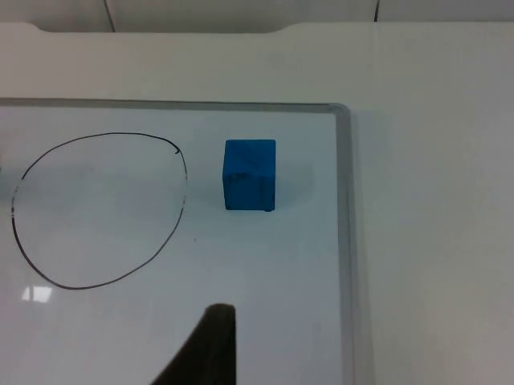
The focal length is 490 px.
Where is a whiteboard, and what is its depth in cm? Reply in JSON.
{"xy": [100, 202], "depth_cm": 50.1}
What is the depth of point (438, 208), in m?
0.481
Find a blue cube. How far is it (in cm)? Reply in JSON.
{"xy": [249, 164], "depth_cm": 45.4}
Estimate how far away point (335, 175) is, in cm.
51.3
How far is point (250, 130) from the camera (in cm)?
56.4
